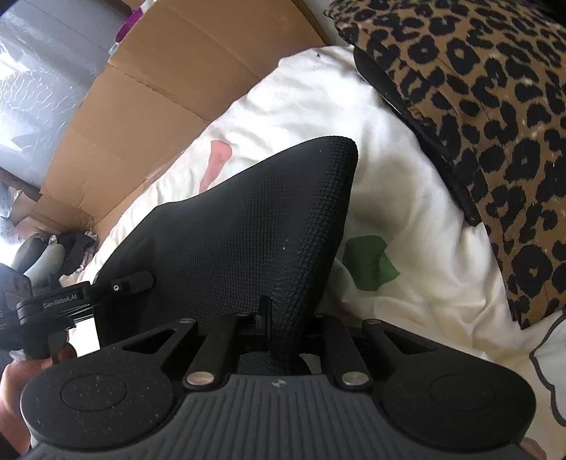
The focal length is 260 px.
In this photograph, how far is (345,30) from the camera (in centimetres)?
16.8

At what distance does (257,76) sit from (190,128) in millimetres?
150

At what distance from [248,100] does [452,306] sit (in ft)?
1.067

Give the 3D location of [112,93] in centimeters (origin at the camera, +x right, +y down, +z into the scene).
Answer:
(-26.5, -22.9, 30.7)

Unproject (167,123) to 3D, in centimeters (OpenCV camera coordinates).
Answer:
(-19.4, -19.8, 39.2)

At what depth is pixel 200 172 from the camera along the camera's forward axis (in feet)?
1.049

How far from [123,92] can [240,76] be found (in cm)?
18.6

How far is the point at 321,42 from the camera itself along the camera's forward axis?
11.70 inches

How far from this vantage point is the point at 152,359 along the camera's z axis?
0.061m

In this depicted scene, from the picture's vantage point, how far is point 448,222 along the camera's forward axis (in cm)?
14.6

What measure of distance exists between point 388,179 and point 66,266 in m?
0.805

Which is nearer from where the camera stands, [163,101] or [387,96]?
[387,96]

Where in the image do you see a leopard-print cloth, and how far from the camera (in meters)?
(477, 124), 0.110 meters

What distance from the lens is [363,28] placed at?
152mm

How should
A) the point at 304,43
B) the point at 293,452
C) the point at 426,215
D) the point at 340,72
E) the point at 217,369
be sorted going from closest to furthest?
the point at 293,452, the point at 217,369, the point at 426,215, the point at 340,72, the point at 304,43

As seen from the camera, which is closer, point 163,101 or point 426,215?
point 426,215

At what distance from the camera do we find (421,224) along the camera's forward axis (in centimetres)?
15.9

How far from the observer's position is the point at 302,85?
0.261 meters
